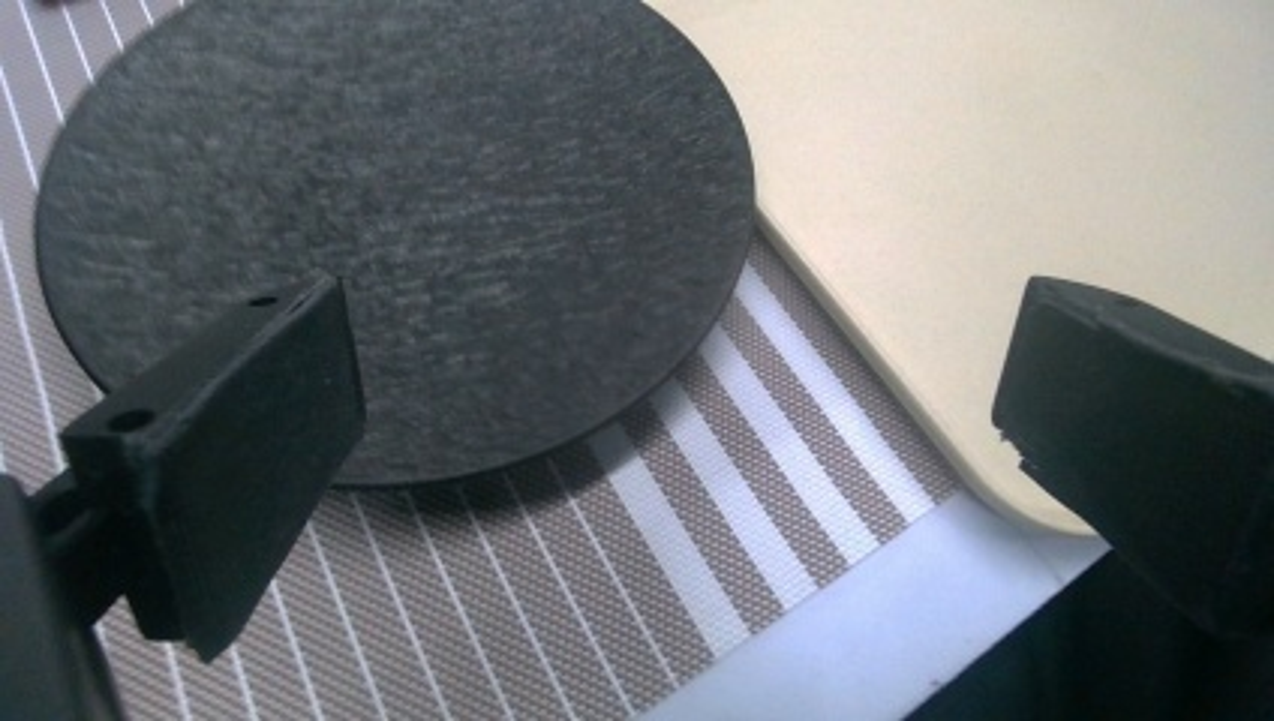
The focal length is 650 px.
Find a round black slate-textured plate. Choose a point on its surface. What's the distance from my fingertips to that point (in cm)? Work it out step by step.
Where the fingertips would meet: at (666, 332), depth ≈ 10.8 cm
Round black slate-textured plate: at (476, 154), depth ≈ 22.0 cm
Forward = object depth - fingertip depth = 22.0 - 10.8 = 11.2 cm
Right of the fingertips ≈ -5.9 cm
Down from the fingertips ≈ -6.5 cm
Straight-line distance = √(forward² + right² + down²) = √(11.2² + (-5.9)² + (-6.5)²) = 14.2 cm
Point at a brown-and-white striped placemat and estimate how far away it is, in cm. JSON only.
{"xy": [527, 593], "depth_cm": 16.9}
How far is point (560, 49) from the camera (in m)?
0.236
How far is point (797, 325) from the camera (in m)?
0.214
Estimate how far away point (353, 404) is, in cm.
8.6
